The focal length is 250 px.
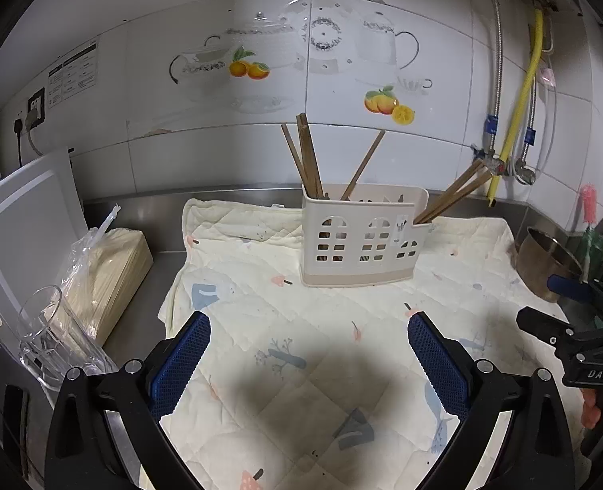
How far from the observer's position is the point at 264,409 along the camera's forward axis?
0.682 feet

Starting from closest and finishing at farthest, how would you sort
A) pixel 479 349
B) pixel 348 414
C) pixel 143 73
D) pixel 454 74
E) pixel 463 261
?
pixel 348 414, pixel 479 349, pixel 143 73, pixel 454 74, pixel 463 261

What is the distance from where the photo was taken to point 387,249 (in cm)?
34.3

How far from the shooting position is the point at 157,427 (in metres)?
0.04

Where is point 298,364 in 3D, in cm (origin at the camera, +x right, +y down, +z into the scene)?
(-0.5, 13.6, 25.8)

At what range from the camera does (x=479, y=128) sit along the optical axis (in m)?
0.38

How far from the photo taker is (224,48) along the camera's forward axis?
287 millimetres

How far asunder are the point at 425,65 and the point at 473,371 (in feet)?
1.57

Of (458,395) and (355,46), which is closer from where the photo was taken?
(458,395)

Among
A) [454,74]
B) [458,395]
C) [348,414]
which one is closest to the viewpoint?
[458,395]

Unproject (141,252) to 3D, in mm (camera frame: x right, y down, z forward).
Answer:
(-284, 13, 369)

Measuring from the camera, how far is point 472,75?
31.6 cm

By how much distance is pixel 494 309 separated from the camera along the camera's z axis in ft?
1.03

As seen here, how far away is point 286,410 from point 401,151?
445mm

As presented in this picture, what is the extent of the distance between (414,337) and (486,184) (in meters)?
0.56

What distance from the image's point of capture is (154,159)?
1.230 feet

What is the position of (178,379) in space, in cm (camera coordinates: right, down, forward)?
(-4.6, 4.9, 7.3)

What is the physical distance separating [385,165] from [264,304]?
323 mm

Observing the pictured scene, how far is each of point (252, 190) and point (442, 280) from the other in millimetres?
368

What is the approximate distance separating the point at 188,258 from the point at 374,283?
1.030 ft

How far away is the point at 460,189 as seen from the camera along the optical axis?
29.7 cm

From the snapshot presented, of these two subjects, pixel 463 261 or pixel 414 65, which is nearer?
pixel 414 65
